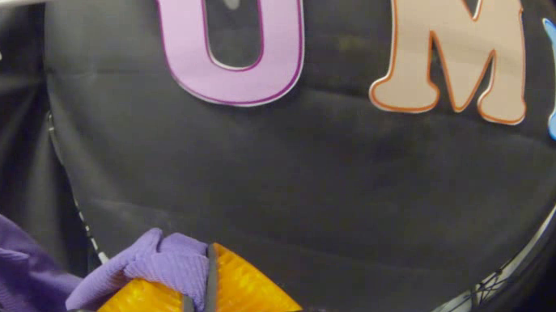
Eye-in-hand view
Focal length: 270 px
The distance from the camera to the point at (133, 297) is 3.0 in.
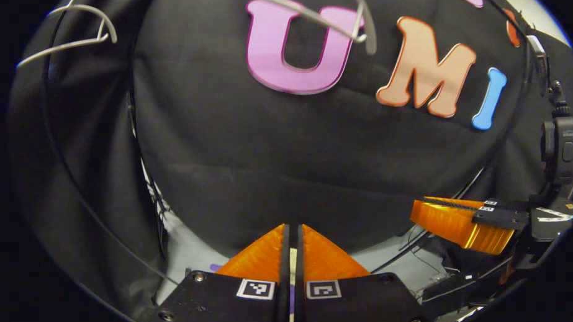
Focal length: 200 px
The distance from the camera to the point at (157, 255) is 21.5 in.
